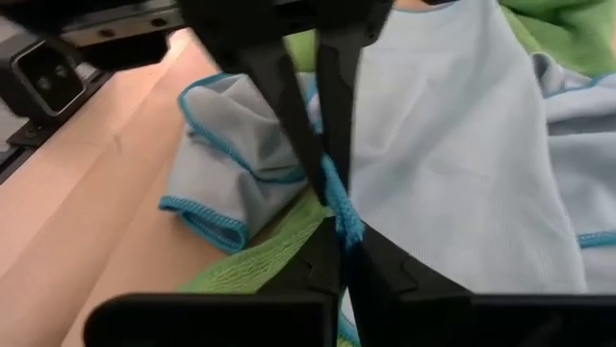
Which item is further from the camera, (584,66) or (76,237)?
(584,66)

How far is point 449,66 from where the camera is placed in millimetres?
251

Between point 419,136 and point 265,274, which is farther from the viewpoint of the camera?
point 419,136

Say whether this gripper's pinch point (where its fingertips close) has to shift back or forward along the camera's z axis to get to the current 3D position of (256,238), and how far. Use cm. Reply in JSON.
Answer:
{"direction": "forward", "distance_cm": 6.3}

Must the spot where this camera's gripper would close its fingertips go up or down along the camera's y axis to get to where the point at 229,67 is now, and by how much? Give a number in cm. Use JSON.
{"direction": "up", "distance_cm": 6.5}

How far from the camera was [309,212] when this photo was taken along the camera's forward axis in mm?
173

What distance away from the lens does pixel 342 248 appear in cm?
8.7

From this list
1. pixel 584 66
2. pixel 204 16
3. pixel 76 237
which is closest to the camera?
pixel 204 16

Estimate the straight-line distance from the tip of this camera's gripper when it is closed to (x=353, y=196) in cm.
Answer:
6.4

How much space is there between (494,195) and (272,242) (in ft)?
0.414

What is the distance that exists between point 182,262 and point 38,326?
65 millimetres

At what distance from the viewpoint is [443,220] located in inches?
6.51

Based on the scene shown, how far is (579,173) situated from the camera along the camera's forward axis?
0.637ft

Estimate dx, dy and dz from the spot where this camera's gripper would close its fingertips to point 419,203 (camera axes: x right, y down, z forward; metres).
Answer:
(0.050, -0.003, 0.062)

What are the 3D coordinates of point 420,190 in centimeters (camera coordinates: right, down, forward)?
(6.3, 0.8, 17.8)

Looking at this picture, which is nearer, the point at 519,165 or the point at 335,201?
the point at 335,201

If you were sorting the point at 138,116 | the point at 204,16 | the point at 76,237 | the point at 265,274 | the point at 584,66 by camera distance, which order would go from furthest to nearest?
the point at 584,66
the point at 138,116
the point at 76,237
the point at 265,274
the point at 204,16

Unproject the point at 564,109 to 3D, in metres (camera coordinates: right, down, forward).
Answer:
(0.168, -0.044, 0.203)

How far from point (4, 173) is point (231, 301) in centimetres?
24.9

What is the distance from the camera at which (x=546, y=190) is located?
0.178m

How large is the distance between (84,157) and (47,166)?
0.021 meters

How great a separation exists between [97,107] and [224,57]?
18.4cm

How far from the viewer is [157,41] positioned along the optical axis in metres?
0.146

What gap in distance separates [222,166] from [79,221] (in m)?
0.088

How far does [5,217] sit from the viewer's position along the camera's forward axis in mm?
177

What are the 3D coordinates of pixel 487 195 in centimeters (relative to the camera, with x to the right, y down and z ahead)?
(10.1, 1.1, 17.5)

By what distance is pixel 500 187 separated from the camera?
7.01 inches
